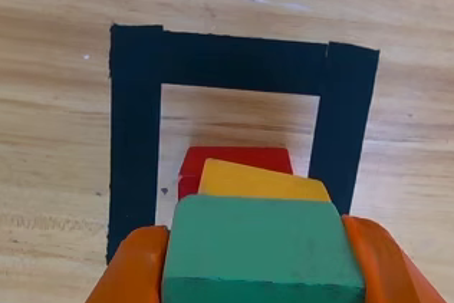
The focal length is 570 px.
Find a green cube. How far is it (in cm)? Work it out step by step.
Location: (262, 286)
Opposite edges: (162, 290), (363, 299)
Span in pixels = sqrt((363 - 162)^2 + (299 - 290)^2) = 201 px
Real span: about 4.0 cm
Depth = focal length * real span / span in pixels = 570 * 4.0 / 201 = 11.3 cm
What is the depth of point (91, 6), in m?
0.213
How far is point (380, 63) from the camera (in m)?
0.216
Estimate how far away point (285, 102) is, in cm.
22.3
